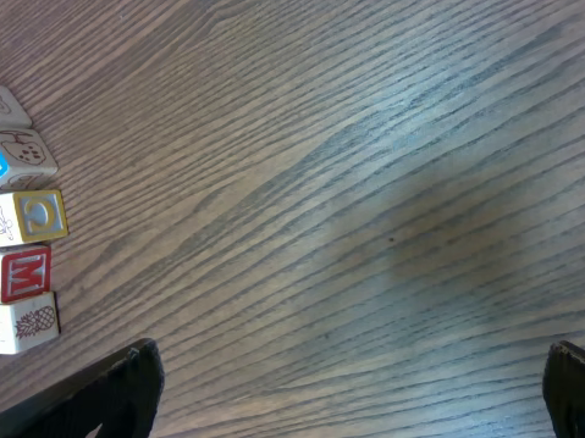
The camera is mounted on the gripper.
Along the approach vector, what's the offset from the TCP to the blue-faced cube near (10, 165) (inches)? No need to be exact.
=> approx. 5 in
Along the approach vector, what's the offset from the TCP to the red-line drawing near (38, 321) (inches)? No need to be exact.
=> approx. 5 in
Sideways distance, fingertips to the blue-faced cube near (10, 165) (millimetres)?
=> 191 mm to the left
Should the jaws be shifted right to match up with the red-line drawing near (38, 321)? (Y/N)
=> N
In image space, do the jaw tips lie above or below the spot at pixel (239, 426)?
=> above
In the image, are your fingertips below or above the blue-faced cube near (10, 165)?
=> below
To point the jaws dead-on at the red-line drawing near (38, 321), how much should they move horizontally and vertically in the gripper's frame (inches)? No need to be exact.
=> 8 in to the left, 4 in down
